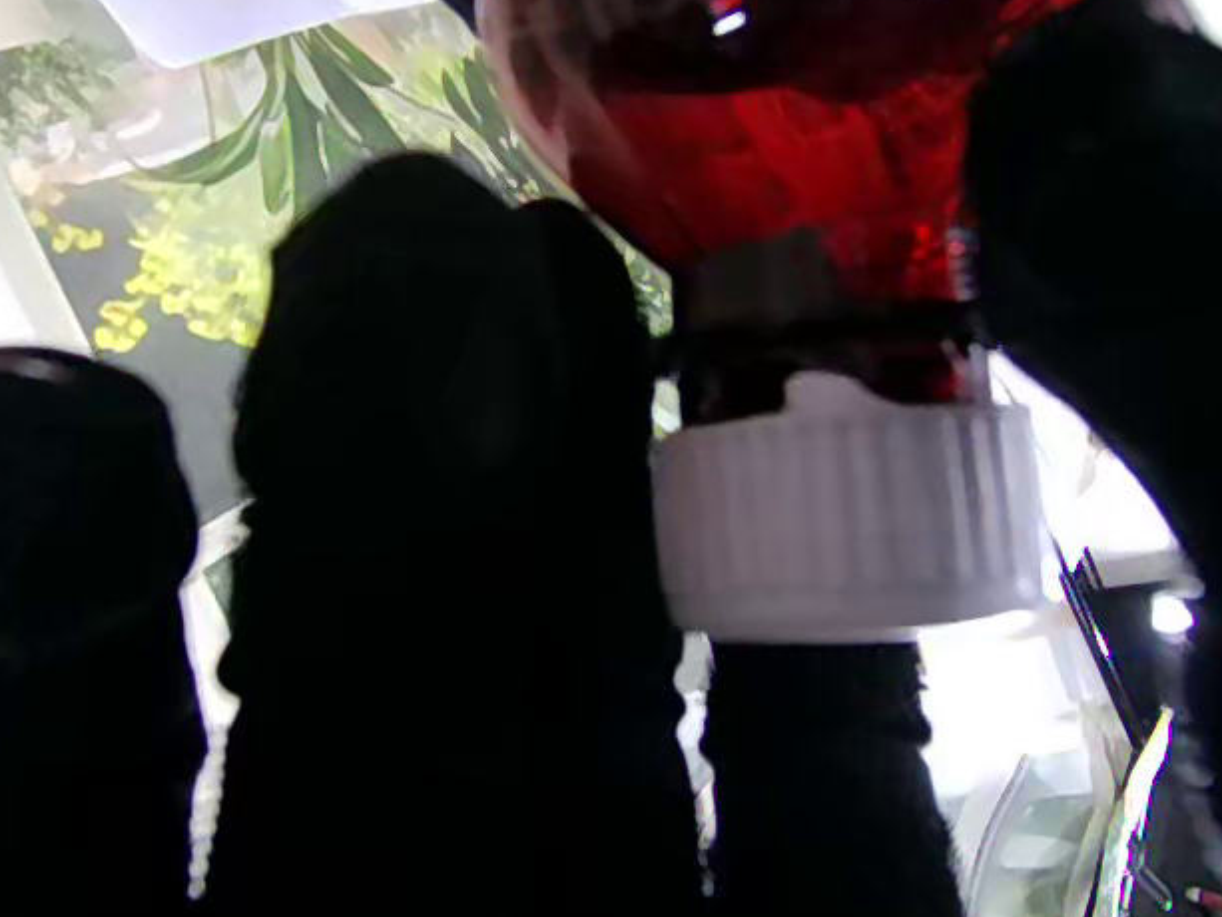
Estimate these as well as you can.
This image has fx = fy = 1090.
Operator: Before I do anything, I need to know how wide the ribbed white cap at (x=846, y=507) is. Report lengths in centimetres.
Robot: Around 2.0 cm, I'd say.
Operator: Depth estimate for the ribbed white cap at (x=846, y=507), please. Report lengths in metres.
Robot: Somewhere near 0.081 m.
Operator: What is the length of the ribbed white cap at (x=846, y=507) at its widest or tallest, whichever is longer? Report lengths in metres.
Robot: 0.029 m, roughly.
